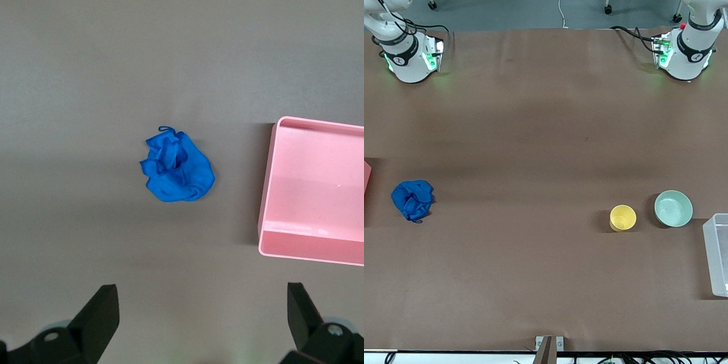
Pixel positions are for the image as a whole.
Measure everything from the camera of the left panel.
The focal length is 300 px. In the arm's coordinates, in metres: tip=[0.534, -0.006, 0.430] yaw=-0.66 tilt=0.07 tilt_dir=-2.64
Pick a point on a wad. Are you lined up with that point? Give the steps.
Wad: pixel (176, 168)
Going straight down, the gripper lands at: (220, 173)
Offset right in the picture ≈ -0.081 m
Offset up in the picture ≈ 0.017 m
Picture right, in the arm's axes = (cos(yaw), sin(yaw)) = (cos(-0.66), sin(-0.66)) = (0.790, -0.613)
Picture up, in the arm's axes = (-sin(yaw), cos(yaw)) = (0.613, 0.790)
Move = offset right * picture right + offset up * picture up = -0.081 * (0.790, -0.613) + 0.017 * (0.613, 0.790) = (-0.054, 0.063) m
Target = tip + move = (0.534, -0.006) + (-0.054, 0.063) = (0.480, 0.057) m
Distance to move = sqrt((-0.054)^2 + 0.063^2) = 0.083 m
Lined up (within 0.02 m)? 0.083 >= 0.02, so no
